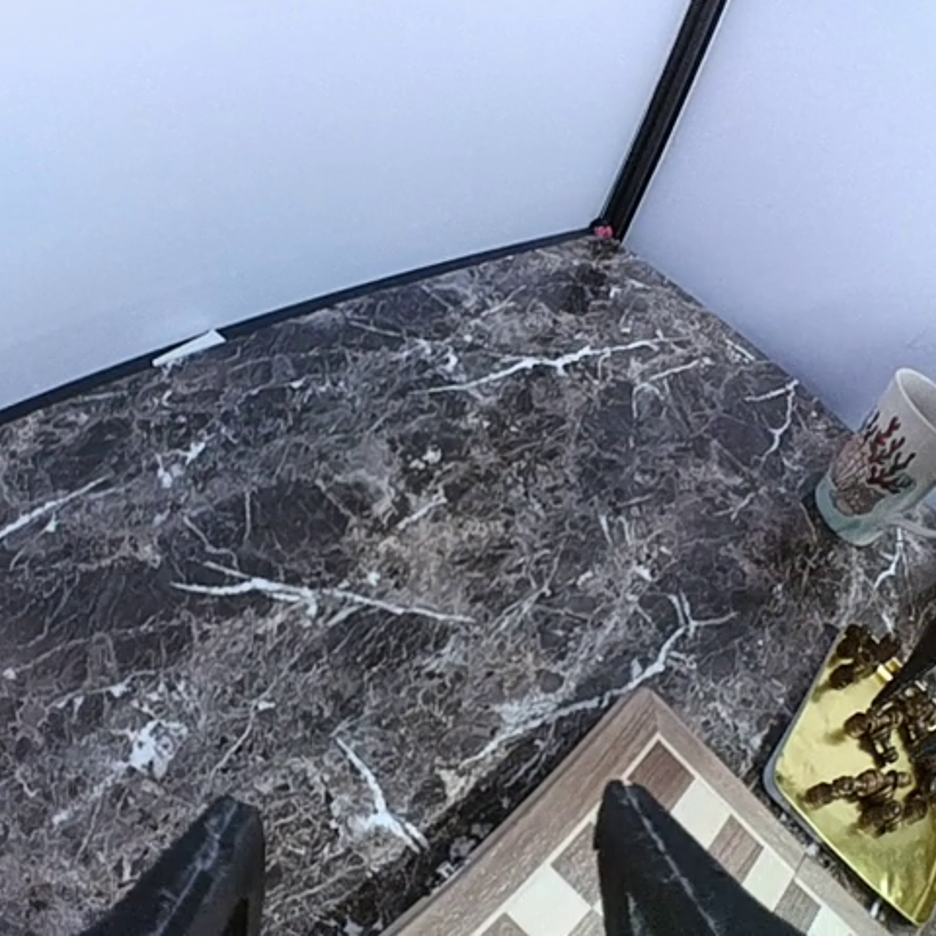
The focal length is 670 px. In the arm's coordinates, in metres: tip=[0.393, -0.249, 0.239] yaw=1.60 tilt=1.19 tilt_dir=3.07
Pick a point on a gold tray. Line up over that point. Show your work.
Gold tray: at (903, 866)
Where the gripper would land: (316, 925)
Error right in the picture ≈ 0.375 m
Error up in the picture ≈ -0.005 m (measured in the arm's xy plane; from this camera angle, the point appears above the landing spot)
Picture right, in the arm's axes = (cos(yaw), sin(yaw)) = (cos(1.60), sin(1.60)) = (-0.029, 1.000)
Picture up, in the arm's axes = (-sin(yaw), cos(yaw)) = (-1.000, -0.029)
Move = error right * picture right + error up * picture up = 0.375 * (-0.029, 1.000) + (-0.005) * (-1.000, -0.029) = (-0.006, 0.375) m
New position = tip + move = (0.393, -0.249) + (-0.006, 0.375) = (0.387, 0.126) m
Length of the move = sqrt((-0.006)^2 + 0.375^2) = 0.375 m
Lined up before the move (within 0.02 m)? 0.375 >= 0.02, so no
